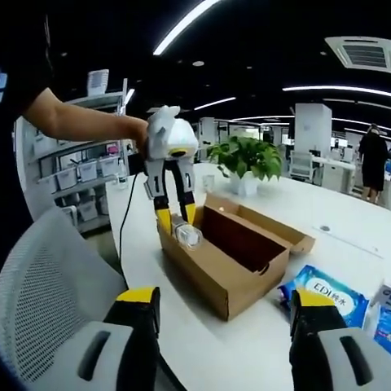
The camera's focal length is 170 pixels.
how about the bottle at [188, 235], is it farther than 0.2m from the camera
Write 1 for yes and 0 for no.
1
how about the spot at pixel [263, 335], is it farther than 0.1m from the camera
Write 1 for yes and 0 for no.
1
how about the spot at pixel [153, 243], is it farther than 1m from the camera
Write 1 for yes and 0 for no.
0
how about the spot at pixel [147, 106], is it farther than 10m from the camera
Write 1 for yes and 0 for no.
0
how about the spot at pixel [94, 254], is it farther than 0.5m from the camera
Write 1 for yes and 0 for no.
0
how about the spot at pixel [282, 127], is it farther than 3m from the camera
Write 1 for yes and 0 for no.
1
